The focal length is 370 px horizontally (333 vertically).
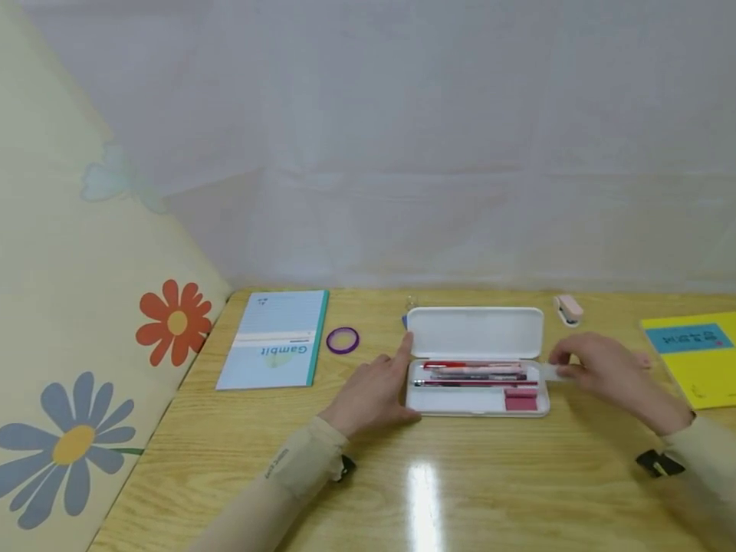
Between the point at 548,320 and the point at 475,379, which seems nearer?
the point at 475,379

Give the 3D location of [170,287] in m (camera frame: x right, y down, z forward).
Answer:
(-0.293, 0.019, 0.609)

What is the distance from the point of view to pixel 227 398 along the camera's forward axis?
0.592 m

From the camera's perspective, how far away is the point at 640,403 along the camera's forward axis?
37.0 centimetres

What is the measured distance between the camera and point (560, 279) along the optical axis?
24.49 inches

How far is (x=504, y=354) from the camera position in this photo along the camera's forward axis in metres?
0.556

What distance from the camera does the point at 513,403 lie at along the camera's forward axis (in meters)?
0.510

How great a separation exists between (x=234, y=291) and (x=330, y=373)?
270 mm

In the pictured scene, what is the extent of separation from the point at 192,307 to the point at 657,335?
759mm

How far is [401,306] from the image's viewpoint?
672 millimetres

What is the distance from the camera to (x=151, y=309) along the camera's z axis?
1.899 ft

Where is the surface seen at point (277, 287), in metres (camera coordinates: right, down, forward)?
(-0.164, 0.023, 0.721)

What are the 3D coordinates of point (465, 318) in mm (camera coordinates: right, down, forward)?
(147, 71, 547)

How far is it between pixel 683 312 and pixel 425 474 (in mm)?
511

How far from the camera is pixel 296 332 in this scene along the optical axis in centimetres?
65.5

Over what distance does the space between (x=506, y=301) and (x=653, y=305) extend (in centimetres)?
25.1

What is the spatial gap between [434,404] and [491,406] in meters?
0.081

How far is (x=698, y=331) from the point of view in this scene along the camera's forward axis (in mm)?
534

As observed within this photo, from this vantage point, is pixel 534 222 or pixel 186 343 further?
pixel 186 343

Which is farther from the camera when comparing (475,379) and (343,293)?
(343,293)

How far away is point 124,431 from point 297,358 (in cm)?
23.1
